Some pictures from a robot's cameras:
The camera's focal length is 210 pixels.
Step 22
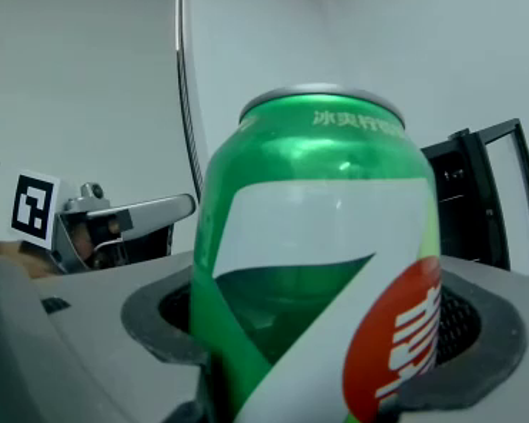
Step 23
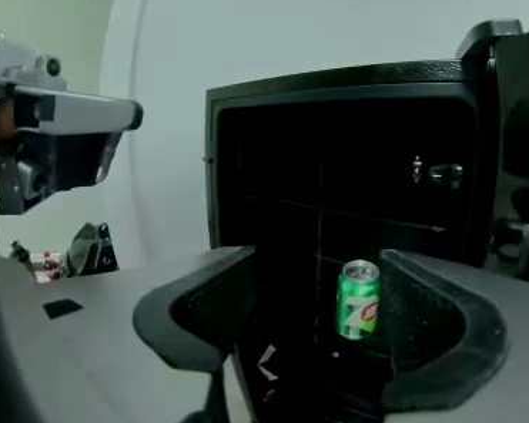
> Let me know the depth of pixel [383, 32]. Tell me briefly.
Pixel [383, 32] sits 631 millimetres from the camera.
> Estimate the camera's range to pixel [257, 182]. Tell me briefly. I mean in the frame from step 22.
From where the picture was taken, pixel [257, 182] is about 62 millimetres away.
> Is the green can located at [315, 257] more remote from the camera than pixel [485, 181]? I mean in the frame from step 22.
no
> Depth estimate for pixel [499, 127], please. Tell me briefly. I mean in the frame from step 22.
The distance between the lens and pixel [499, 127] is 369 millimetres.
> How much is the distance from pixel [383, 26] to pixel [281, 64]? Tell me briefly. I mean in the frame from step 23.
The distance separating pixel [383, 26] and pixel [281, 64] is roughly 541 millimetres.
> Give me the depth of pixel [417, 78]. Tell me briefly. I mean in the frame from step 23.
The depth of pixel [417, 78] is 120 millimetres.
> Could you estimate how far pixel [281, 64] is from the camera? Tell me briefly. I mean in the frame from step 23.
Along the camera's viewing axis, pixel [281, 64] is 670 millimetres out.
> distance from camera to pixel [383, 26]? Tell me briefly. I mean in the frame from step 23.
The camera is separated from pixel [383, 26] by 620 millimetres.
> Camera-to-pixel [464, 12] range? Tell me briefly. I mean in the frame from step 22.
The distance from the camera to pixel [464, 12] is 453 millimetres.
